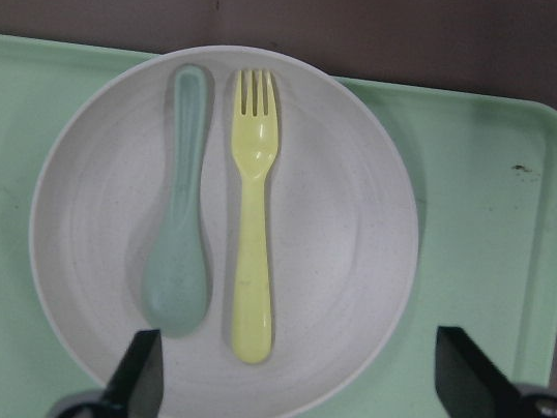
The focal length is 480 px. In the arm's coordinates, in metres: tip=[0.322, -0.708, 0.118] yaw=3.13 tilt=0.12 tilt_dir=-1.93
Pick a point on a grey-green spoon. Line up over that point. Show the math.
Grey-green spoon: at (181, 232)
Going straight down, the gripper lands at: (276, 275)
Offset right in the picture: about -0.052 m
Offset up in the picture: about 0.027 m
Picture right, in the arm's axes = (cos(yaw), sin(yaw)) = (cos(3.13), sin(3.13)) = (-1.000, 0.012)
Picture up, in the arm's axes = (-sin(yaw), cos(yaw)) = (-0.012, -1.000)
Move = offset right * picture right + offset up * picture up = -0.052 * (-1.000, 0.012) + 0.027 * (-0.012, -1.000) = (0.052, -0.028) m
Goal = tip + move = (0.322, -0.708) + (0.052, -0.028) = (0.374, -0.736) m
Length of the move = sqrt(0.052^2 + (-0.028)^2) = 0.059 m
Already lined up (within 0.02 m)? 0.059 >= 0.02, so no
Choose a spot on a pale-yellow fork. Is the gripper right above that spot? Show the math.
Pale-yellow fork: at (256, 221)
Going straight down, the gripper lands at: (276, 275)
Offset right in the picture: about -0.011 m
Offset up in the picture: about 0.032 m
Picture right, in the arm's axes = (cos(yaw), sin(yaw)) = (cos(3.13), sin(3.13)) = (-1.000, 0.012)
Picture up, in the arm's axes = (-sin(yaw), cos(yaw)) = (-0.012, -1.000)
Move = offset right * picture right + offset up * picture up = -0.011 * (-1.000, 0.012) + 0.032 * (-0.012, -1.000) = (0.011, -0.032) m
Goal = tip + move = (0.322, -0.708) + (0.011, -0.032) = (0.333, -0.740) m
Length of the move = sqrt(0.011^2 + (-0.032)^2) = 0.034 m
Lined up (within 0.02 m)? 0.034 >= 0.02, so no
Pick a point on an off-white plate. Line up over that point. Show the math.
Off-white plate: at (342, 232)
Going straight down, the gripper lands at: (276, 275)
Offset right in the picture: about 0.038 m
Offset up in the picture: about 0.024 m
Picture right, in the arm's axes = (cos(yaw), sin(yaw)) = (cos(3.13), sin(3.13)) = (-1.000, 0.012)
Picture up, in the arm's axes = (-sin(yaw), cos(yaw)) = (-0.012, -1.000)
Move = offset right * picture right + offset up * picture up = 0.038 * (-1.000, 0.012) + 0.024 * (-0.012, -1.000) = (-0.038, -0.024) m
Goal = tip + move = (0.322, -0.708) + (-0.038, -0.024) = (0.284, -0.732) m
Length of the move = sqrt((-0.038)^2 + (-0.024)^2) = 0.045 m
Already lined up (within 0.02 m)? 0.045 >= 0.02, so no
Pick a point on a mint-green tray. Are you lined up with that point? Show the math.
Mint-green tray: at (488, 180)
Going straight down, the gripper lands at: (276, 275)
Offset right in the picture: about 0.123 m
Offset up in the picture: about 0.051 m
Picture right, in the arm's axes = (cos(yaw), sin(yaw)) = (cos(3.13), sin(3.13)) = (-1.000, 0.012)
Picture up, in the arm's axes = (-sin(yaw), cos(yaw)) = (-0.012, -1.000)
Move = offset right * picture right + offset up * picture up = 0.123 * (-1.000, 0.012) + 0.051 * (-0.012, -1.000) = (-0.124, -0.050) m
Goal = tip + move = (0.322, -0.708) + (-0.124, -0.050) = (0.198, -0.758) m
Length of the move = sqrt((-0.124)^2 + (-0.050)^2) = 0.134 m
Lined up (within 0.02 m)? 0.134 >= 0.02, so no
